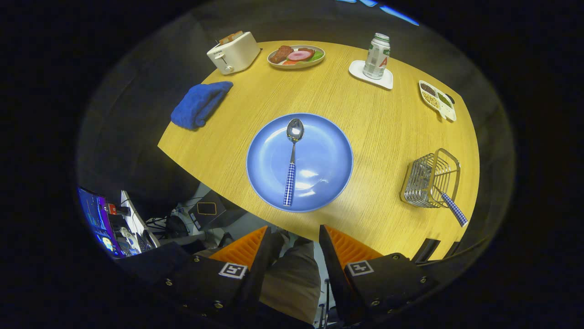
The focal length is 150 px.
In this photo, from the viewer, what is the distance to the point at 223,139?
34.9 cm

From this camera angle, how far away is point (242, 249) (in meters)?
0.095

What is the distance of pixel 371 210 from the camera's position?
0.817ft

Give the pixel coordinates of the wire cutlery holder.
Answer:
(431, 179)

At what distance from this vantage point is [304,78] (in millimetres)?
358

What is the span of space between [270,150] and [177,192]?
1.292m

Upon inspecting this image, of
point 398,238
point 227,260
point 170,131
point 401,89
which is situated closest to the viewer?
point 227,260

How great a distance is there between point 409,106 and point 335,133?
0.261 m

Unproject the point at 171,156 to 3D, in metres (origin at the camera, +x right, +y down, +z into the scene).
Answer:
(-0.423, -0.053, 0.378)

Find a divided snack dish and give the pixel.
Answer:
(436,99)

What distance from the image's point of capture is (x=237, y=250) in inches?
3.67

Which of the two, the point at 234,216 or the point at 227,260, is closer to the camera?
the point at 227,260

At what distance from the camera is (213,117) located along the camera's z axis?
1.238 ft

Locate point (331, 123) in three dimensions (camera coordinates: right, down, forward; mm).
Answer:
(71, -106, 276)

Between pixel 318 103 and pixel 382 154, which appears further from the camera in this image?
pixel 318 103

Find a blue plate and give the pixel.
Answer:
(320,136)

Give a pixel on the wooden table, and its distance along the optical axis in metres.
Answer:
(383,127), 0.283 metres

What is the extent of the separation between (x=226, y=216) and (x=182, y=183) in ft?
2.162

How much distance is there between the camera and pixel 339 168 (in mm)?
270

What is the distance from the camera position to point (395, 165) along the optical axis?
259 mm

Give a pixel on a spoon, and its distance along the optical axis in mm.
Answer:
[293, 160], 288 mm

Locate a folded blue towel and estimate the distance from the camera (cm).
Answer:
[199,104], 31.8 cm

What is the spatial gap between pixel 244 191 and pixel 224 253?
8.99 inches
